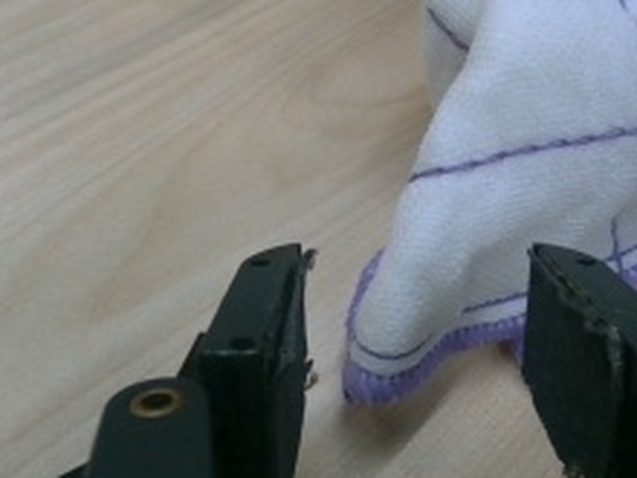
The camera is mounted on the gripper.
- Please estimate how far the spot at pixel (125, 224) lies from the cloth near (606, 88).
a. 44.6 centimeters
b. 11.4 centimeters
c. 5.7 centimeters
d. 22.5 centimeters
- b. 11.4 centimeters
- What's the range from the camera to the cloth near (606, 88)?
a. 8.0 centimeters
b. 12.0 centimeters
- b. 12.0 centimeters
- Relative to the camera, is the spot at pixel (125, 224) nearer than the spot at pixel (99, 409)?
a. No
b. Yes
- a. No
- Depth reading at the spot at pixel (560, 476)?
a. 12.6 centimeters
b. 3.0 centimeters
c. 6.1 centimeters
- a. 12.6 centimeters
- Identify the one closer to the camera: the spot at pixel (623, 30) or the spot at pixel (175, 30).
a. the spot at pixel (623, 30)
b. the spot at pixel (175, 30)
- a. the spot at pixel (623, 30)
